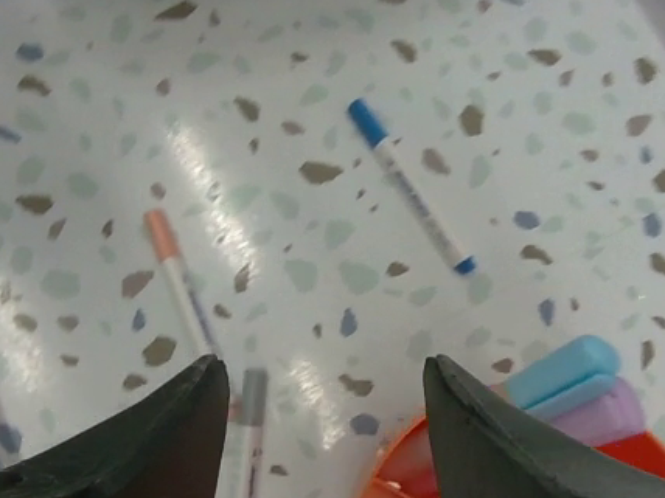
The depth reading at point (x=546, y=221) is 38 cm.
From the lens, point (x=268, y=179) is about 36 cm away.
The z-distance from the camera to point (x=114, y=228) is 35 cm.
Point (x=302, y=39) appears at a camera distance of 39 cm.
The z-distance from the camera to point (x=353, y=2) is 40 cm.
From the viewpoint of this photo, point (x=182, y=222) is 35 cm away.
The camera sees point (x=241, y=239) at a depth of 35 cm.
